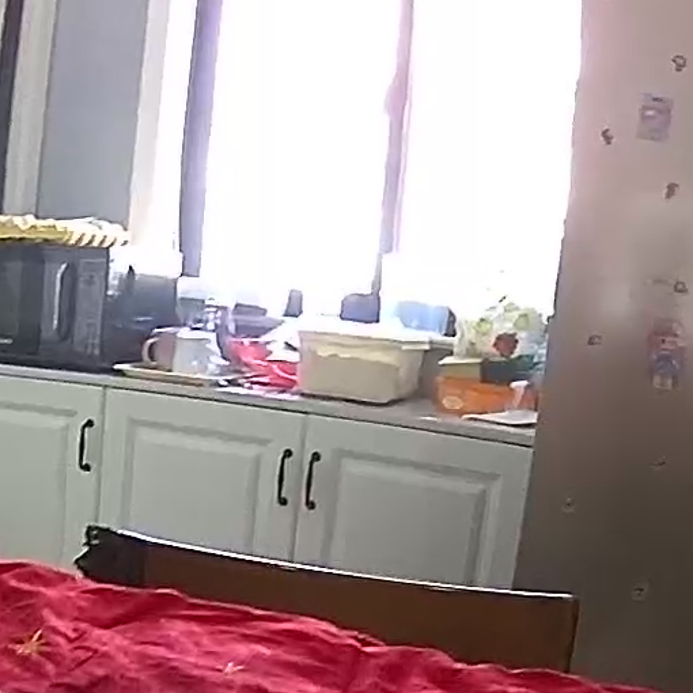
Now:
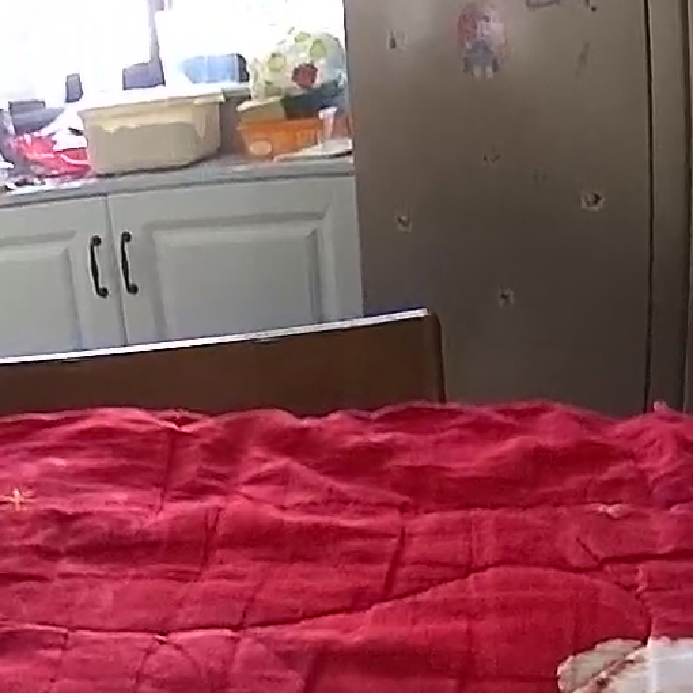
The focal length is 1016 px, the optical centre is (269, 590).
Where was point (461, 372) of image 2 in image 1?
[584, 651]
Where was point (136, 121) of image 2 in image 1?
[347, 352]
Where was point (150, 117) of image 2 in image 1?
[360, 352]
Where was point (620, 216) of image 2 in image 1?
out of view
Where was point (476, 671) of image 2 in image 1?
out of view
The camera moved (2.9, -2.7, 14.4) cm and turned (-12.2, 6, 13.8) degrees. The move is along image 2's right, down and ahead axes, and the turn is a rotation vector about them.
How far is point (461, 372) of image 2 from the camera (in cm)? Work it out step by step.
Same point in image 1: (584, 651)
Lens distortion: too large to triangulate
Depth by eye ≈ 135.0 cm
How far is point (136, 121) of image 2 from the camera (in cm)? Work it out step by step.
Same point in image 1: (347, 352)
Lens distortion: too large to triangulate
Depth by eye ≈ 167.3 cm
